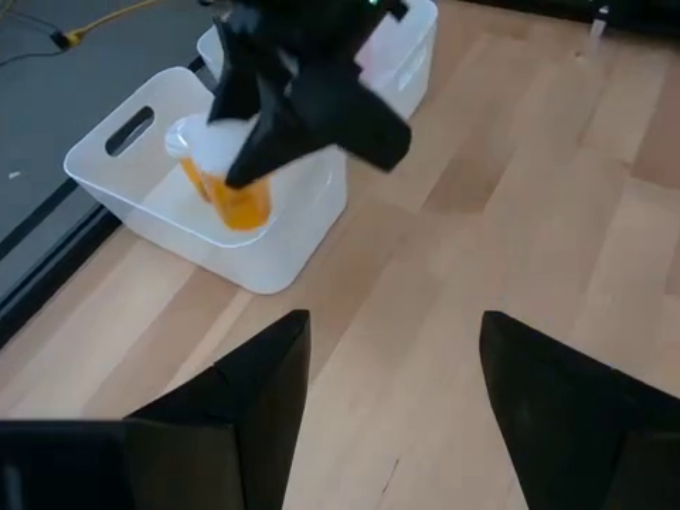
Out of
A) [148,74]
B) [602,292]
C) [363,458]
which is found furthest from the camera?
[148,74]

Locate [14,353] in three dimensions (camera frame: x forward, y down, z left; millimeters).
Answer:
(368, 78, 259)

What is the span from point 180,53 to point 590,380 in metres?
2.558

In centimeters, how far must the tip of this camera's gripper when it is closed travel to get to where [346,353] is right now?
22.5

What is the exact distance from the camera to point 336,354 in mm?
329

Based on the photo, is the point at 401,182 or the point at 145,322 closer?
the point at 145,322

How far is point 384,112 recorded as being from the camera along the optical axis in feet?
0.690

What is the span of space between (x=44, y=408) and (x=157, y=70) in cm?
222.0

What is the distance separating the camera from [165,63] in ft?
7.337

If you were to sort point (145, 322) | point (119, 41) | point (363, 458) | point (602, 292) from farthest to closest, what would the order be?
point (119, 41) → point (145, 322) → point (602, 292) → point (363, 458)

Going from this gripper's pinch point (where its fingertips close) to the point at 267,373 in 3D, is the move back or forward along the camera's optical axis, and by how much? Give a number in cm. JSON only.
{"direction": "back", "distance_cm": 3.5}

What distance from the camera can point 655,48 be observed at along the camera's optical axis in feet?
1.528

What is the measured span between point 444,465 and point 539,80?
1.263ft

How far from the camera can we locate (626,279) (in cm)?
32.9

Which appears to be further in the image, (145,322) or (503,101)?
(503,101)

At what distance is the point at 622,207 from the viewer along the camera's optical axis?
0.364m

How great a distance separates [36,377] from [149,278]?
110mm

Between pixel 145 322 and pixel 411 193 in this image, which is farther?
pixel 411 193

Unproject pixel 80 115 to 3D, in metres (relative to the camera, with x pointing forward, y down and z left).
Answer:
(2.097, -0.631, 1.174)

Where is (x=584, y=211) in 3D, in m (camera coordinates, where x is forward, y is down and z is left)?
(0.366, -0.035, -0.199)

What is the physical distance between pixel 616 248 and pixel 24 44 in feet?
10.308

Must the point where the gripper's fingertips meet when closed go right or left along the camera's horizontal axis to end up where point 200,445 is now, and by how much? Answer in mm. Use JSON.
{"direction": "left", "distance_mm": 29}

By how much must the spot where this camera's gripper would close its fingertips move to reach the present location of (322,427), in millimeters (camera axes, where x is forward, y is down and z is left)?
(193, 94, 25)

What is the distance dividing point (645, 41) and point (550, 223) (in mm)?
274

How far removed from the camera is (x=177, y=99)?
0.419 meters

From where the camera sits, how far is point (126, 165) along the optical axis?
40.4 centimetres

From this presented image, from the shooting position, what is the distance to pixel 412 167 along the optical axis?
1.375 ft
